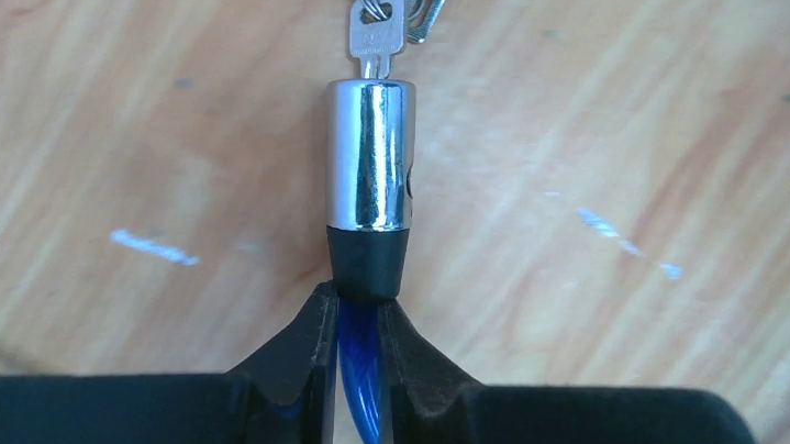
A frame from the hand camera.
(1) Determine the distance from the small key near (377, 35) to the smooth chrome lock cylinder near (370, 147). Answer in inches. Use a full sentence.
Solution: The distance of the small key near (377, 35) from the smooth chrome lock cylinder near (370, 147) is about 1.4 in.
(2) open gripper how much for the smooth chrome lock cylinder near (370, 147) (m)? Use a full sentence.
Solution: To grasp the smooth chrome lock cylinder near (370, 147), the gripper must open about 0.022 m.
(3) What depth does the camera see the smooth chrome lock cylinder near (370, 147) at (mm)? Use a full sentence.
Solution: From the viewpoint of this photo, the smooth chrome lock cylinder near (370, 147) is 123 mm away.
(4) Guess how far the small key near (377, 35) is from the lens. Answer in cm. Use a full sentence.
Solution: The range from the camera to the small key near (377, 35) is 13.3 cm.
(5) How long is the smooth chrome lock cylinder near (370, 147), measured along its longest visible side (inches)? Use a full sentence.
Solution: The real-world length of the smooth chrome lock cylinder near (370, 147) comes to approximately 2.3 in.
